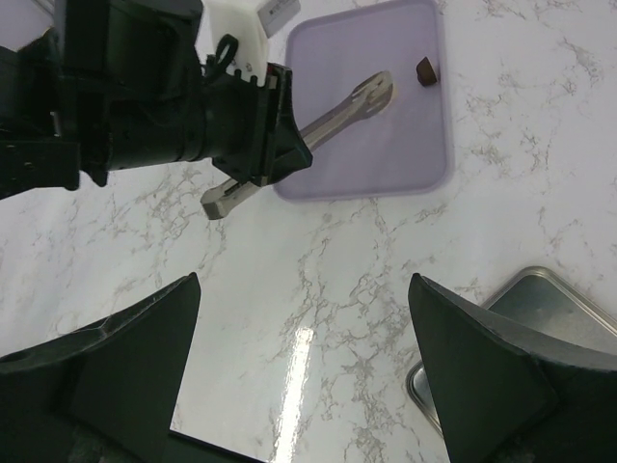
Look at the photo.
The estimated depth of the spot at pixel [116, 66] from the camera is 20.0 cm.
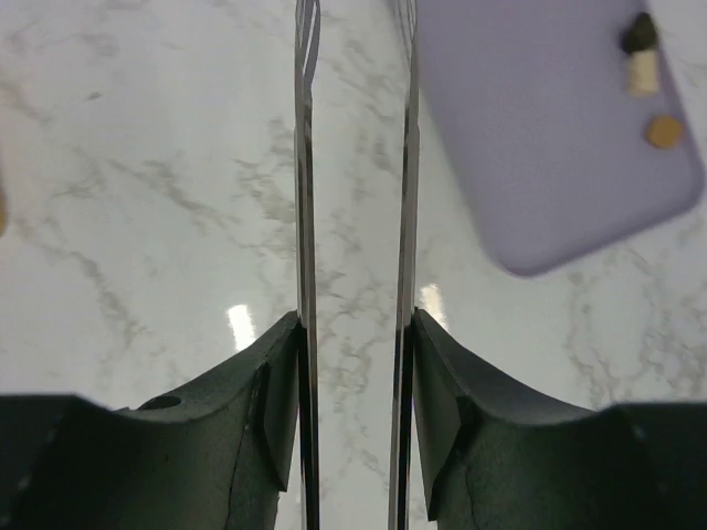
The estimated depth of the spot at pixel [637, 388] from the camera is 40.9 cm.
